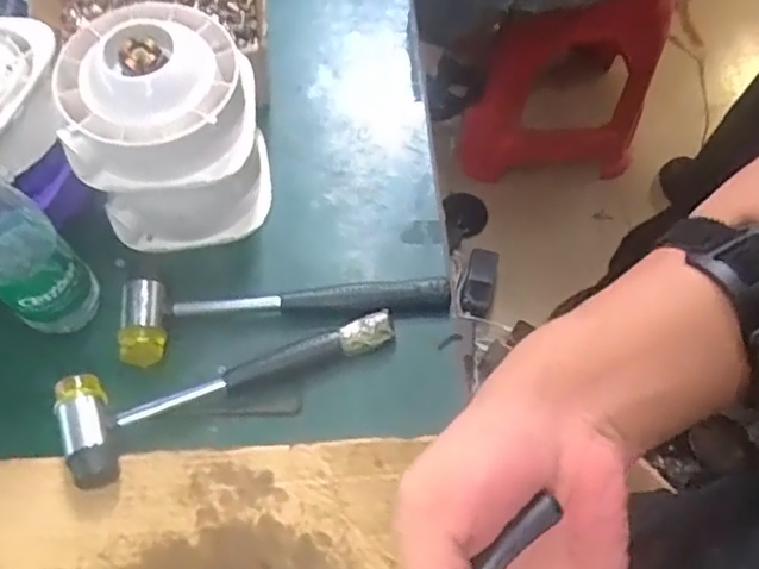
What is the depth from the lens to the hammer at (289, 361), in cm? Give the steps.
Edge pixels: (53, 409), (394, 337)
Physical span across the view ≈ 26.3 cm
Span in pixels = √((394 - 53)² + (409 - 337)²) = 349 px
Focal length ≈ 710 px
Distance from the camera = focal length × physical span / span in pixels = 710 × 26.3 / 349 = 53.5 cm
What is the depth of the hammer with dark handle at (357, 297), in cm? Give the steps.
Edge pixels: (120, 308), (447, 308)
Physical span across the view ≈ 25.9 cm
Span in pixels = 447 - 120 = 327 px
Distance from the camera = focal length × physical span / span in pixels = 710 × 25.9 / 327 = 56.2 cm
